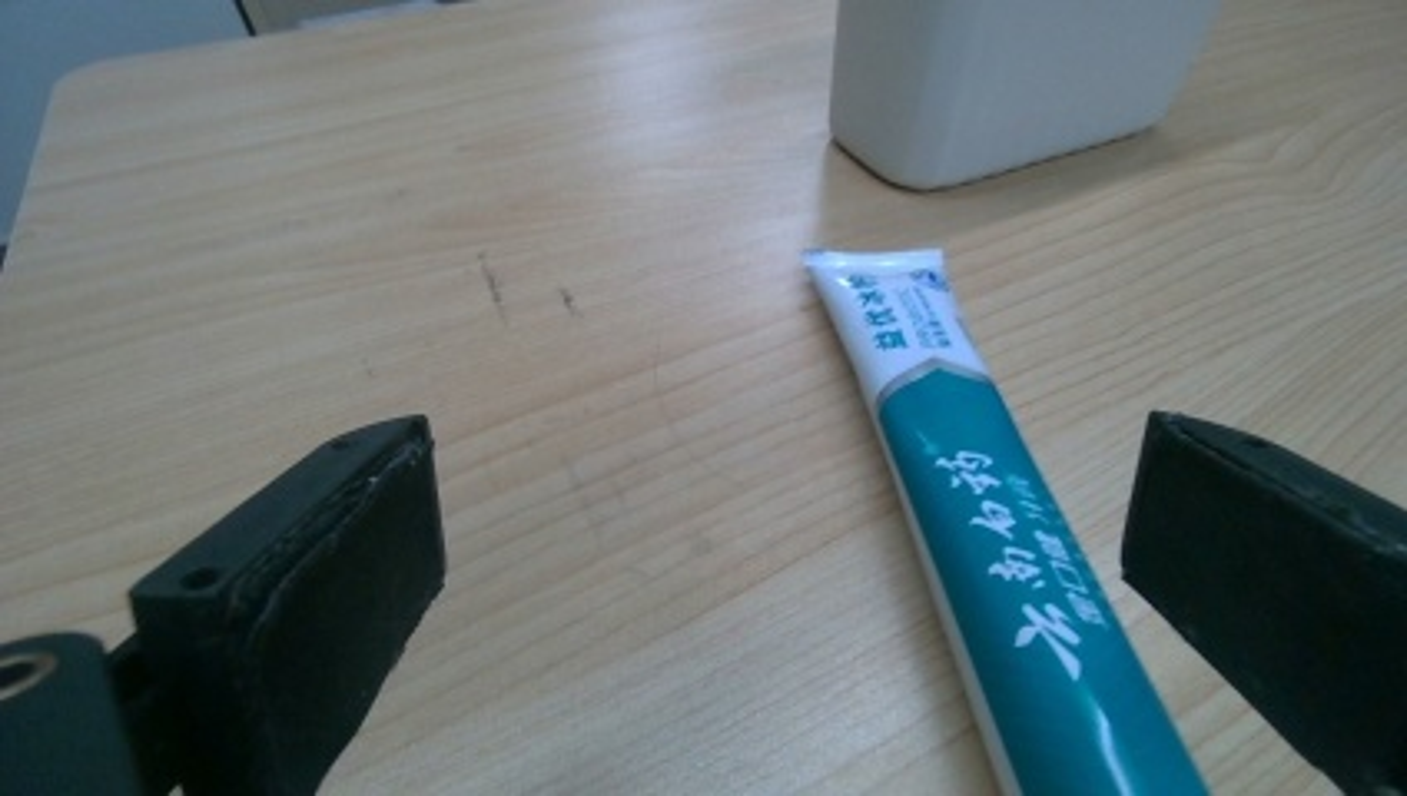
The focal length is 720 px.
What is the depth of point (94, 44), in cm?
105.5
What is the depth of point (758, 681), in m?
0.15
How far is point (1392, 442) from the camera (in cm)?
19.1
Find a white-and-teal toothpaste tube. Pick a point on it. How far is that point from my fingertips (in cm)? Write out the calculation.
Where the fingertips would meet: pixel (765, 446), depth ≈ 11.4 cm
White-and-teal toothpaste tube: pixel (1083, 737), depth ≈ 11.6 cm
Ahead = object depth - fingertip depth = 11.6 - 11.4 = 0.2 cm
Right of the fingertips ≈ 5.2 cm
Down from the fingertips ≈ 4.8 cm
Total distance = √(ahead² + right² + down²) = √(0.2² + 5.2² + 4.8²) = 7.1 cm
